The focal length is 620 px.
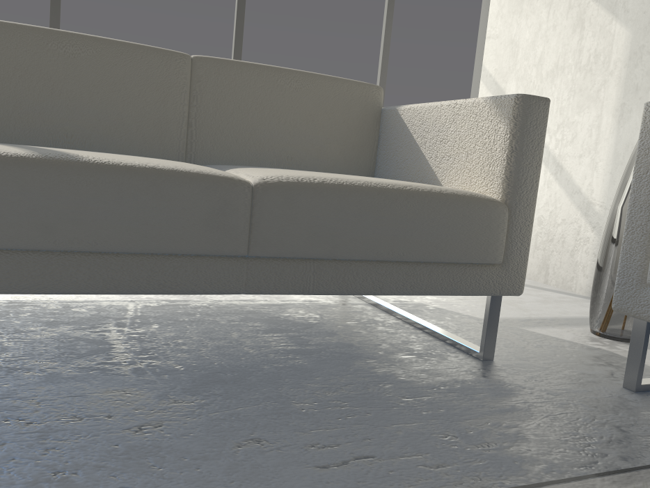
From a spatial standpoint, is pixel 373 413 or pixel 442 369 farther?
pixel 442 369

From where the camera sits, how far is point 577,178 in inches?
97.1

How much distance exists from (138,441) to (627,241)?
1.02 m

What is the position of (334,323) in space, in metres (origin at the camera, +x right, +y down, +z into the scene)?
(0.02, 0.21, 1.59)

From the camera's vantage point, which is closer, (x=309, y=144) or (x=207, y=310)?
(x=207, y=310)

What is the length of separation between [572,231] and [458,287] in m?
1.38

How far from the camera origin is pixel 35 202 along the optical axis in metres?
0.94

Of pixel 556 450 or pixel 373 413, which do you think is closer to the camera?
pixel 556 450

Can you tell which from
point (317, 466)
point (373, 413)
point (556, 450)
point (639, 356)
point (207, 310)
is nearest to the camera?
point (317, 466)

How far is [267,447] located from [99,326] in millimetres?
669

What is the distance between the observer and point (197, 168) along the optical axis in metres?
1.07

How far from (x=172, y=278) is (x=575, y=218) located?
1.90m

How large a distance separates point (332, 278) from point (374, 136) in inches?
30.2

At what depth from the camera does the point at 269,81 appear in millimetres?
1675

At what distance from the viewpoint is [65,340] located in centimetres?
124

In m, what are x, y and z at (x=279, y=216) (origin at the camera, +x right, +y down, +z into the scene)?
(-0.08, -0.05, 1.10)

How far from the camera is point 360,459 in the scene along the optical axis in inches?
33.5

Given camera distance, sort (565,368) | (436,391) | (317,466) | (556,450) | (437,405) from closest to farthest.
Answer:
(317,466)
(556,450)
(437,405)
(436,391)
(565,368)

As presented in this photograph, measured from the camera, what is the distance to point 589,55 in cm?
243

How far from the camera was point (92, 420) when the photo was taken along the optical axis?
90cm

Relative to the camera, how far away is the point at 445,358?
4.49ft

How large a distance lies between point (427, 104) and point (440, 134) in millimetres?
114

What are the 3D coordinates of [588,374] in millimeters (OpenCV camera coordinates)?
(580, 288, 1349)
